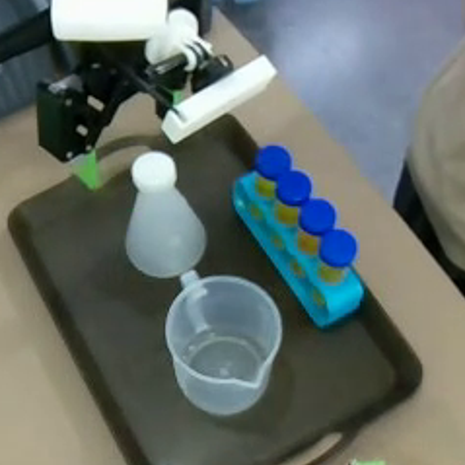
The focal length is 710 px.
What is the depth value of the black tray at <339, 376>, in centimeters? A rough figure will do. The range from the camera to the black tray at <339, 376> is 66 cm.
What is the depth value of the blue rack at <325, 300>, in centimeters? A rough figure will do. The range from the camera to the blue rack at <325, 300> is 65 cm.
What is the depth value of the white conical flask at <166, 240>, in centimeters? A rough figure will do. The range from the camera to the white conical flask at <166, 240> is 69 cm.
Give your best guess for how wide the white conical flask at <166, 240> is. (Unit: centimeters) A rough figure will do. The width of the white conical flask at <166, 240> is 6 cm.
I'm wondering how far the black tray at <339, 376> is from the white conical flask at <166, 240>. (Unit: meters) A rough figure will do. The distance of the white conical flask at <166, 240> from the black tray at <339, 376> is about 0.21 m.
